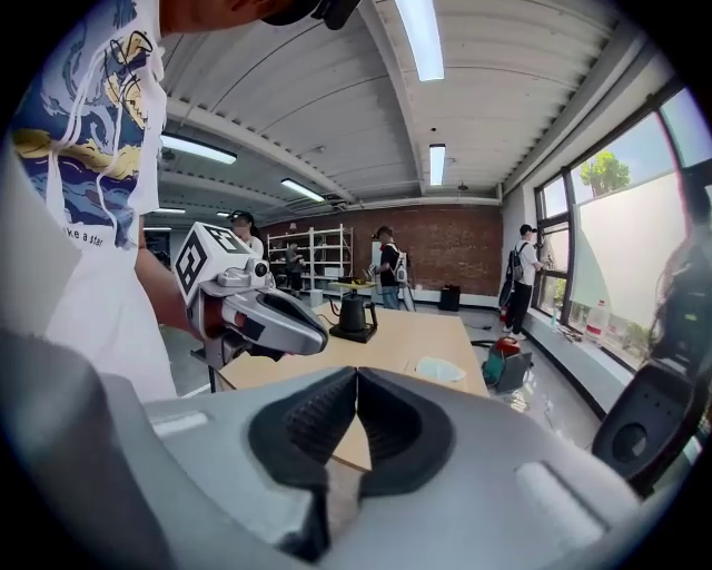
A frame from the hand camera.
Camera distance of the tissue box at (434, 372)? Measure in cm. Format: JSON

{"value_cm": 38.2}

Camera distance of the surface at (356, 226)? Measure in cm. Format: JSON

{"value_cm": 456.0}

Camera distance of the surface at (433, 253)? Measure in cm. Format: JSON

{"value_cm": 392.4}

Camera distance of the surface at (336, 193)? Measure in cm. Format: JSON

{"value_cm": 371.8}

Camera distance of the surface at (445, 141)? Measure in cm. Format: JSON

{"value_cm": 186.5}

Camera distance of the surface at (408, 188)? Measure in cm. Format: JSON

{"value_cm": 369.3}

